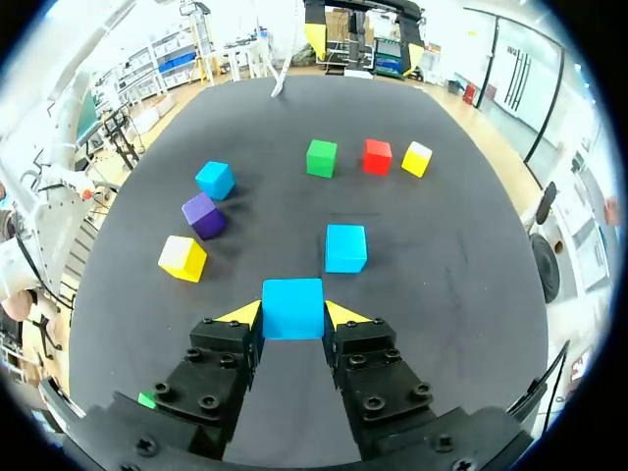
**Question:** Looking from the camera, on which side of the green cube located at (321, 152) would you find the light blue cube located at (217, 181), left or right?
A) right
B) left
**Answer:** B)

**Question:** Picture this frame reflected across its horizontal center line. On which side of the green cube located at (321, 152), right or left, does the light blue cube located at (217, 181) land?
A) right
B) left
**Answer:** B)

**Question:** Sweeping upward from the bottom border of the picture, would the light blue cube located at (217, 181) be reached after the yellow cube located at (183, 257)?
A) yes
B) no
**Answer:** A)

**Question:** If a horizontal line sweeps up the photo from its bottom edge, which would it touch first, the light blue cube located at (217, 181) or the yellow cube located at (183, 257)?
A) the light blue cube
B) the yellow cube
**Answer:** B)

